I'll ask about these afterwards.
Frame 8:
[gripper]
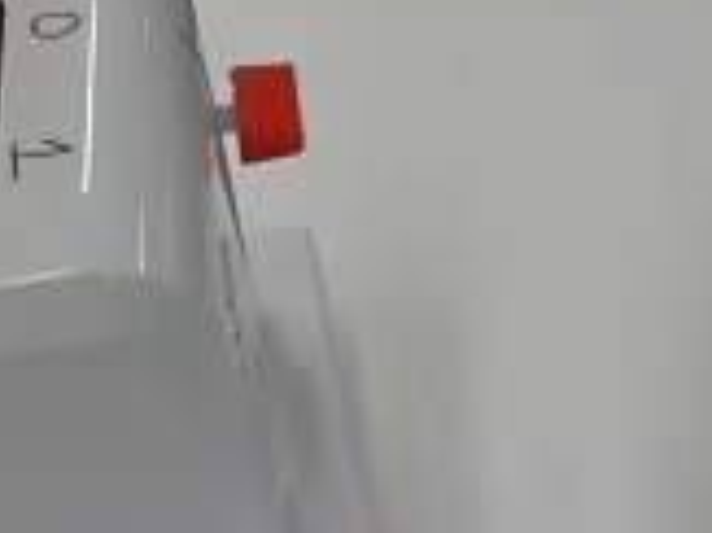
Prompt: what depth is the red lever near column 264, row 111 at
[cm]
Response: 38.5 centimetres

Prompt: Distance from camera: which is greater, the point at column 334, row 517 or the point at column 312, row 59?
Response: the point at column 312, row 59

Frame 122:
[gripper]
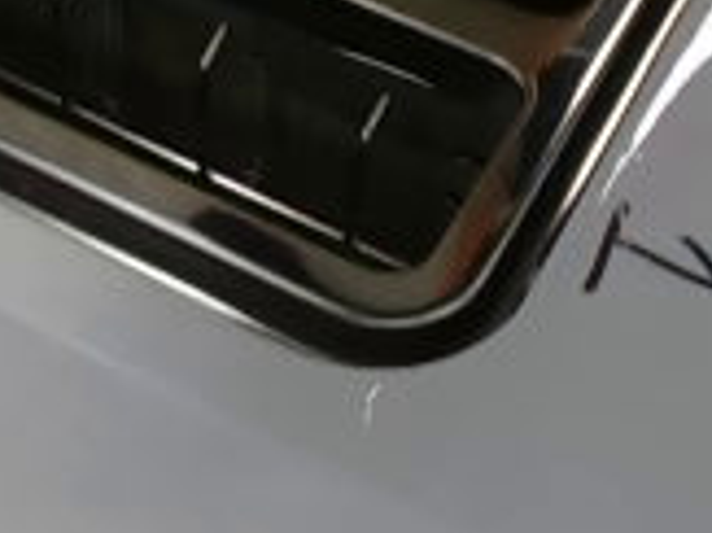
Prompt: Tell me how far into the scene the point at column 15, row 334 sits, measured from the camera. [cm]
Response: 40.0 centimetres

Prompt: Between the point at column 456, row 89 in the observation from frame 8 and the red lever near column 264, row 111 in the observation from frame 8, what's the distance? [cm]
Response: 29.4 centimetres

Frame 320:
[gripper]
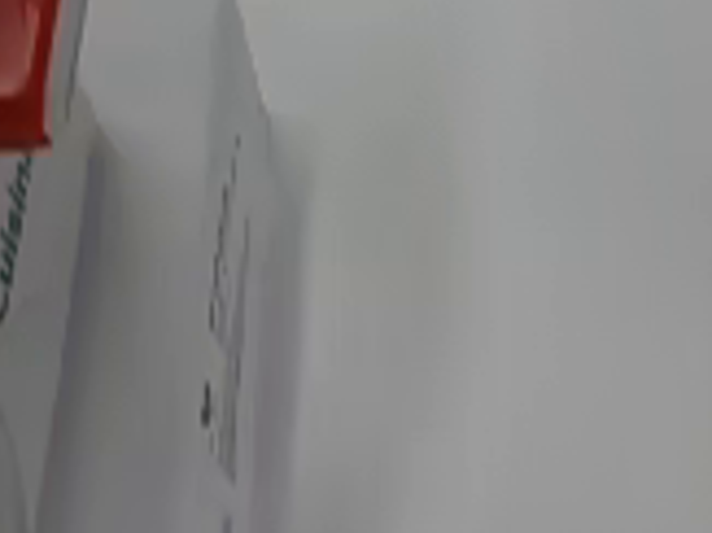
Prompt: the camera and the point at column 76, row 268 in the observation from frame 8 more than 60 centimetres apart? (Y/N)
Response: N

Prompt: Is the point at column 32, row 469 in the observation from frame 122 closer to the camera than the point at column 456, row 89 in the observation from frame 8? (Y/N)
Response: Y

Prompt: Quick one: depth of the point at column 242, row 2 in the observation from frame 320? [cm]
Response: 34.8 centimetres

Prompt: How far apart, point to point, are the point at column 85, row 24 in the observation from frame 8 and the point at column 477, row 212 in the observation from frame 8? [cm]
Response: 29.4 centimetres

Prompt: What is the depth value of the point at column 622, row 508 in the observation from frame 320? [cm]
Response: 28.1 centimetres

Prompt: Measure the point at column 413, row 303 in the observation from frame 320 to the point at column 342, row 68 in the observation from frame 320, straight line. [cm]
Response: 6.8 centimetres

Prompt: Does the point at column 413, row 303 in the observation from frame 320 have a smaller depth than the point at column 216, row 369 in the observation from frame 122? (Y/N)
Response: Y

